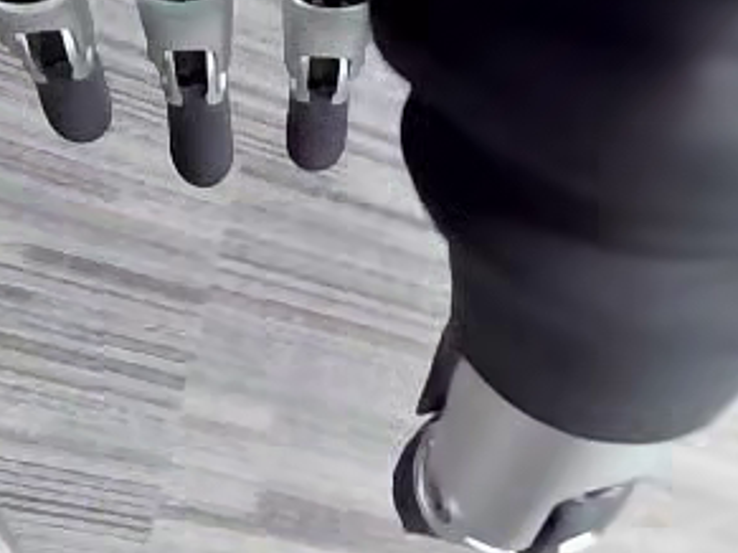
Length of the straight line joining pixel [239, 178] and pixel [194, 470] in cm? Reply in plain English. It's about 23.1 cm.
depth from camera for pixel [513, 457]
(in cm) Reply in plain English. It's roughly 10.6 cm from the lens.
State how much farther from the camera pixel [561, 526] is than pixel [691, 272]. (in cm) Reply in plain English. Something like 5.6 cm.
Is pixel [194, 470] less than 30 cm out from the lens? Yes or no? No
